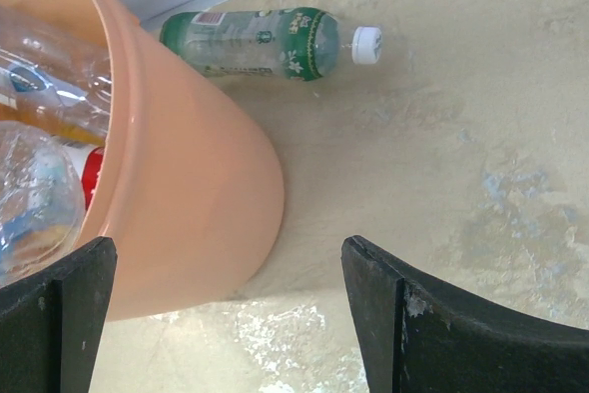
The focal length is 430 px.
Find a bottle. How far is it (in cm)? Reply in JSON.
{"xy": [291, 42], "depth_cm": 33.2}
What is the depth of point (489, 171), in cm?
33.6
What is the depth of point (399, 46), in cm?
38.7
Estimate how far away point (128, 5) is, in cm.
53.6
